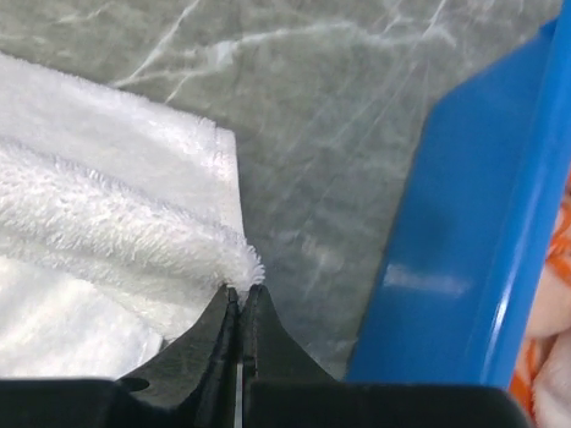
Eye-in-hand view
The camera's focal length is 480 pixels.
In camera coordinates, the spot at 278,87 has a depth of 27cm.
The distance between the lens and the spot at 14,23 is 22cm.
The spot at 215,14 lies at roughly 26cm from the camera.
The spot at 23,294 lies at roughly 21cm from the camera.
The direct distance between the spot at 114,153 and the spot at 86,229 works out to 6cm.
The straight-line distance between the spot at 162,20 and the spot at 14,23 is 7cm.
